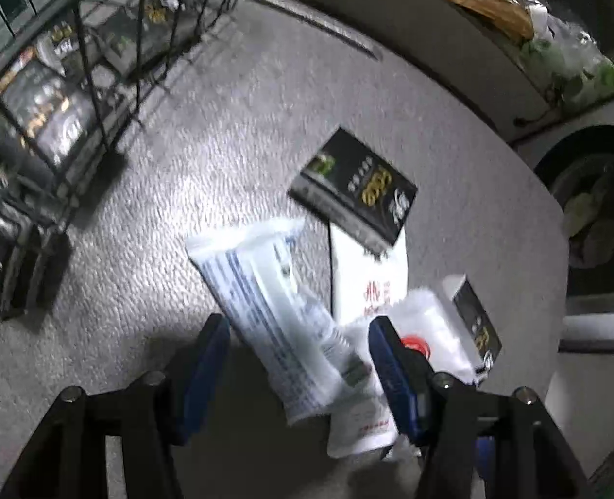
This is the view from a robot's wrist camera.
which is deeper the spot at pixel 549,299 or the spot at pixel 163,51
=> the spot at pixel 549,299
Tell me: the spot at pixel 347,219 or the spot at pixel 456,380, which is nearer the camera?
=> the spot at pixel 456,380
Of the spot at pixel 152,93 and the spot at pixel 515,214, which lies nearer to the camera?
=> the spot at pixel 152,93
Please report the distance between the lens and the spot at pixel 286,144. [cm]
=> 16.8 centimetres
